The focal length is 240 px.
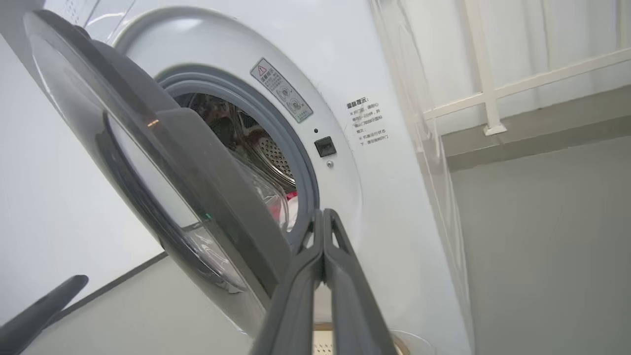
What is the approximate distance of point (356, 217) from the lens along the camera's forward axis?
316 mm

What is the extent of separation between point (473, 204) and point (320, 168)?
2.165 feet

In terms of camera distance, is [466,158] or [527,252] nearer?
[527,252]

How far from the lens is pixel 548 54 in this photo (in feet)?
2.543

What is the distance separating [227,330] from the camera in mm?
703

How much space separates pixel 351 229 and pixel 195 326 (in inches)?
29.69

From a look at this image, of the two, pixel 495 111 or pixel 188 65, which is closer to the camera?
pixel 188 65

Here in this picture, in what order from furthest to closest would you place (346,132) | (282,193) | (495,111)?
(495,111) → (282,193) → (346,132)

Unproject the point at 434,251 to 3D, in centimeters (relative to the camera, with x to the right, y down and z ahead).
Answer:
(13.9, 8.6, 27.4)

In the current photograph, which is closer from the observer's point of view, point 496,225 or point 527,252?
point 527,252

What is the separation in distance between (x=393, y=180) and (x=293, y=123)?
5.23 inches

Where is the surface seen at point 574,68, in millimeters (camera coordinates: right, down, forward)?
(886, -367, 761)

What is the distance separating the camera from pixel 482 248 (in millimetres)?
590

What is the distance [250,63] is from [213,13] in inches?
2.37

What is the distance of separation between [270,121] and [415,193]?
18.6cm

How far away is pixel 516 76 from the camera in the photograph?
849 mm

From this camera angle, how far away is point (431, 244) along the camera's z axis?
272 mm

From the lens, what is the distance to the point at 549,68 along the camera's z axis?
0.789m

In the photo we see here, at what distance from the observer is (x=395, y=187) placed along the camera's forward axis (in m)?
0.256

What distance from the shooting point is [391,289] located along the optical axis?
0.330 metres

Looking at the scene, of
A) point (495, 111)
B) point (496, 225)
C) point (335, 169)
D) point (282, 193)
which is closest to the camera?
point (335, 169)

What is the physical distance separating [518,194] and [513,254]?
255 mm

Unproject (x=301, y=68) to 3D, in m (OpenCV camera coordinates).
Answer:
(-0.012, -0.107, 0.235)
